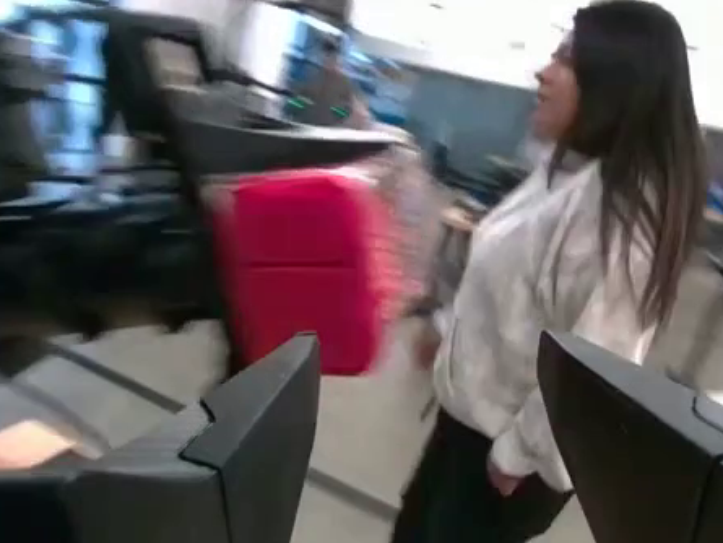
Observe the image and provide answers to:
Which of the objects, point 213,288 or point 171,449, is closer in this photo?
point 171,449

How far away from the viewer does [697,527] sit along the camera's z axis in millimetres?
63

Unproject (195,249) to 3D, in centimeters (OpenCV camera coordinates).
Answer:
(-6.4, -0.9, 20.9)

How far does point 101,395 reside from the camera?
7.390ft

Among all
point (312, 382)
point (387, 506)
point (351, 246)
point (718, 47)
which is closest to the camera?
point (312, 382)

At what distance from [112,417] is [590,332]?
194.9cm

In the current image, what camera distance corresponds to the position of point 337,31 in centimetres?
376.6

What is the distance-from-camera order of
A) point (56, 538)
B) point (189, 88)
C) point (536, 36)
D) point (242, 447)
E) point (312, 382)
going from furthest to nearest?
point (536, 36), point (189, 88), point (312, 382), point (242, 447), point (56, 538)

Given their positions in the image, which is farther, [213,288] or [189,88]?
[213,288]

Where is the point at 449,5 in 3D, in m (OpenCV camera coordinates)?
(0.648, -1.954, 3.835)

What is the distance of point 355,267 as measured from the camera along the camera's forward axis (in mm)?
154

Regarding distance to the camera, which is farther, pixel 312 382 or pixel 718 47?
pixel 718 47

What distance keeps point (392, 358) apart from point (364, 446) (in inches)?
35.04

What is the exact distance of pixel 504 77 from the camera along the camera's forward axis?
3.819 m

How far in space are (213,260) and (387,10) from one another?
4.257m

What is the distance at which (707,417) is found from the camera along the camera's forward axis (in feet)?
0.225

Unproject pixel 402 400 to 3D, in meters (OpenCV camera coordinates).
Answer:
(0.215, 0.671, 2.752)

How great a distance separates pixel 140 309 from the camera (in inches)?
8.62

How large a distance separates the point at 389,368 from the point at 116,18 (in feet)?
9.696

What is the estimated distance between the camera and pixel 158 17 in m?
0.192

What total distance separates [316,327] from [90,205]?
12.6cm

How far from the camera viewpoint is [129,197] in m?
0.224

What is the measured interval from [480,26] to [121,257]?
4131 mm
